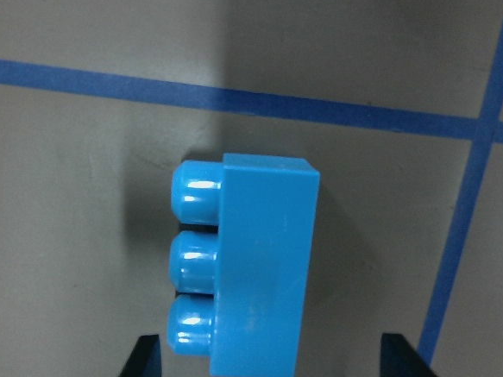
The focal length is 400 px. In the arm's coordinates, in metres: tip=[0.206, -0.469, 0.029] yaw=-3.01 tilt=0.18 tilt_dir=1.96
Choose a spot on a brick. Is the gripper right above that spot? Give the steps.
Brick: pixel (252, 279)
Where the gripper would land: (272, 337)
Error right in the picture ≈ -0.009 m
Error up in the picture ≈ 0.026 m
Picture right, in the arm's axes = (cos(yaw), sin(yaw)) = (cos(-3.01), sin(-3.01)) = (-0.991, -0.131)
Picture up, in the arm's axes = (-sin(yaw), cos(yaw)) = (0.131, -0.991)
Move = error right · picture right + error up · picture up = -0.009 · (-0.991, -0.131) + 0.026 · (0.131, -0.991) = (0.012, -0.025) m
Goal = tip + move = (0.206, -0.469) + (0.012, -0.025) = (0.218, -0.494) m
Distance to move = √(0.012² + (-0.025)²) = 0.028 m
Lined up (within 0.02 m)? 0.028 ≥ 0.02, so no
